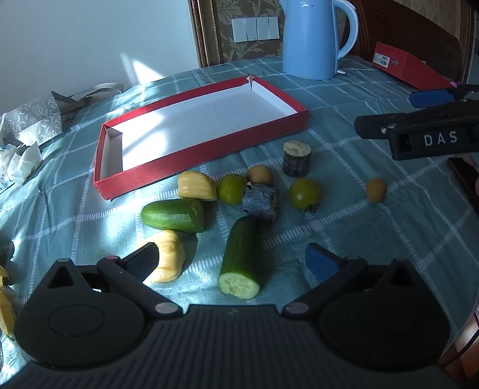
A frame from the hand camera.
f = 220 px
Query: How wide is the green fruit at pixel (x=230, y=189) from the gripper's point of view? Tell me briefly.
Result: 2.7 cm or so.
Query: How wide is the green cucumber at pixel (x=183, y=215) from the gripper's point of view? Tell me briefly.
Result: 3.0 cm or so.
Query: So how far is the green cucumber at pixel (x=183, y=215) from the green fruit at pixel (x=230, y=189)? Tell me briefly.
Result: Just about 5.3 cm.
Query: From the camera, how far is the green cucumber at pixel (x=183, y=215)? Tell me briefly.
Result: The green cucumber at pixel (x=183, y=215) sits about 20.5 cm away.
